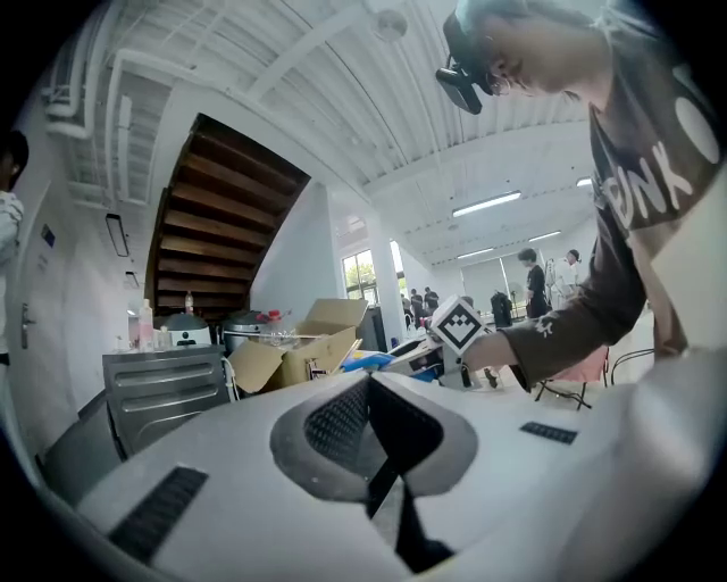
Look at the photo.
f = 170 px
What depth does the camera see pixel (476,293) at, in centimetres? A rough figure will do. Estimated at 569 centimetres.
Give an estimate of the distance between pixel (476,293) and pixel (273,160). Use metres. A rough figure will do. 6.78 metres
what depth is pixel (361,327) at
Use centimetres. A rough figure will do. Somewhere near 185 centimetres.
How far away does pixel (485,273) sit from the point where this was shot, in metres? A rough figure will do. Looks like 5.56 metres.
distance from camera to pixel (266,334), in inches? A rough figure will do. Estimated at 35 inches.
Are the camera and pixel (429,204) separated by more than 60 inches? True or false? True
